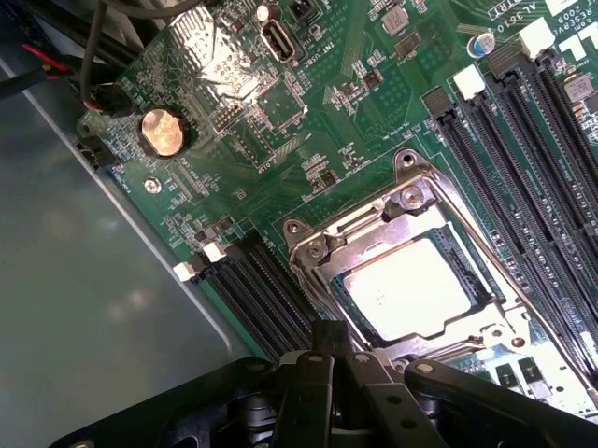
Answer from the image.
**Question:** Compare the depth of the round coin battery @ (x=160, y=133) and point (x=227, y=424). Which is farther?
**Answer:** the round coin battery @ (x=160, y=133)

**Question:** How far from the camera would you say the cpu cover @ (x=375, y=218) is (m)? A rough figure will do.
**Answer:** 0.15 metres

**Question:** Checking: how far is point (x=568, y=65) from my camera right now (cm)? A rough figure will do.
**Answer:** 12 centimetres

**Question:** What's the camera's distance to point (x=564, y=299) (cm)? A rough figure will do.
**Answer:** 14 centimetres

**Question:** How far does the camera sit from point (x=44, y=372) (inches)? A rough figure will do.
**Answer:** 5 inches

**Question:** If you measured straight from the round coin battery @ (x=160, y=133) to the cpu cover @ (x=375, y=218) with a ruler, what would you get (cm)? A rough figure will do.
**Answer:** 10 centimetres

